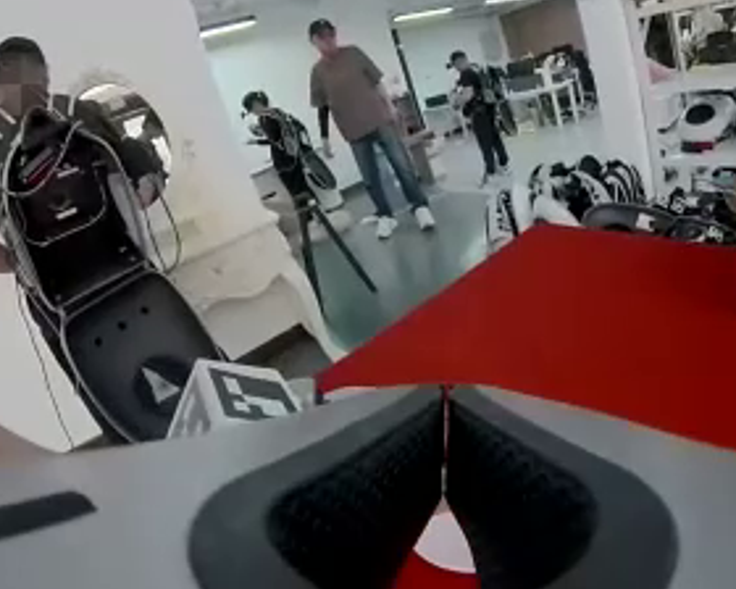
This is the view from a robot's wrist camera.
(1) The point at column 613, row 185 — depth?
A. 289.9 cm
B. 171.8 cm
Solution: B
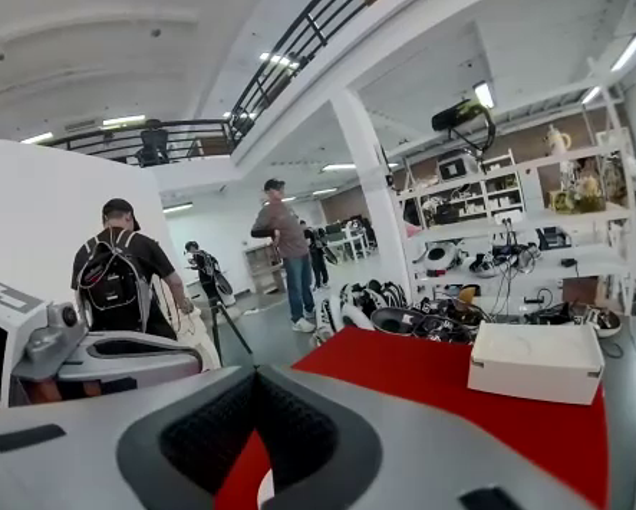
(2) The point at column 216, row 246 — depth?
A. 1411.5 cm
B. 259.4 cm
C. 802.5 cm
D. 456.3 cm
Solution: D
